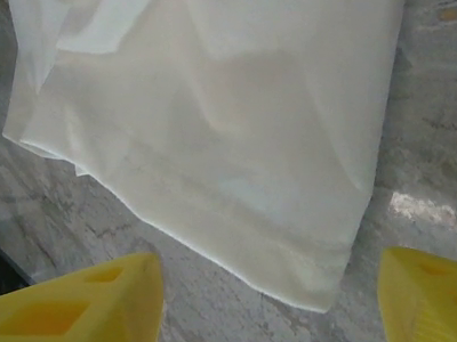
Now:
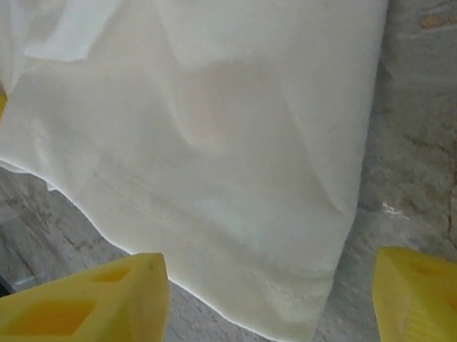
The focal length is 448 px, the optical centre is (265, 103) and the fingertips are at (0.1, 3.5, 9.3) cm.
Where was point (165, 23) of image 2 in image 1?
[196, 17]
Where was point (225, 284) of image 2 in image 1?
[252, 260]
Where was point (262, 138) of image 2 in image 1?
[288, 124]
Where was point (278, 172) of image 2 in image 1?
[303, 155]
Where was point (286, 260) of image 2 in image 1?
[307, 233]
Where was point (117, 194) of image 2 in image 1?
[147, 176]
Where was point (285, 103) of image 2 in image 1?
[310, 90]
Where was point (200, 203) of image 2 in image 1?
[227, 183]
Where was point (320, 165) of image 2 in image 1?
[343, 147]
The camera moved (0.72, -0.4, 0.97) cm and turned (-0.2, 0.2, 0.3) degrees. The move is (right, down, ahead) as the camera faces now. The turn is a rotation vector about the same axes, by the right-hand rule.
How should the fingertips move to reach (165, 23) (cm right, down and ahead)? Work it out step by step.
In image 1: (196, 17)
Lens distortion: small
With the camera's turn undone = (196, 17) rotated by (0.2, -0.2, -0.3) degrees = (194, 16)
Disparity in x = 194 - 165 = 29 px
Pixels from centre = 194 - 265 = -71 px
Depth = (focal length · move right - pixels from centre · move ahead) / disparity = (448 · 0.72 - (-71) · 0.97) / 29 = (322.56 - (-68.87)) / 29 = 391.43 / 29 = 13.5 cm
Right of the camera = (x - centre x) · depth / focal length = (165 - 265) · 13.5 / 448 = -3.0 cm
Down from the camera = (y - centre y) · depth / focal length = (23 - 103) · 13.5 / 448 = -2.4 cm
Offset = (right, down, depth) - fingertips = (-3.0, -2.4, 13.5) - (0.1, 3.5, 9.3) = (-3.1, -5.9, 4.2) cm
Is that point where the fingertips would close? no
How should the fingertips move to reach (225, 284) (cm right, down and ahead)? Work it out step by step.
In image 1: (252, 260)
Lens distortion: small
With the camera's turn undone = (252, 260) rotated by (0.2, -0.2, -0.3) degrees = (251, 258)
Disparity in x = 251 - 225 = 26 px
Pixels from centre = 251 - 265 = -14 px
Depth = (focal length · move right - pixels from centre · move ahead) / disparity = (448 · 0.72 - (-14) · 0.97) / 26 = (322.56 - (-13.58)) / 26 = 336.14 / 26 = 12.9 cm
Right of the camera = (x - centre x) · depth / focal length = (225 - 265) · 12.9 / 448 = -1.2 cm
Down from the camera = (y - centre y) · depth / focal length = (284 - 103) · 12.9 / 448 = 5.2 cm
Offset = (right, down, depth) - fingertips = (-1.2, 5.2, 12.9) - (0.1, 3.5, 9.3) = (-1.3, 1.7, 3.6) cm
Is that point where the fingertips would close? no
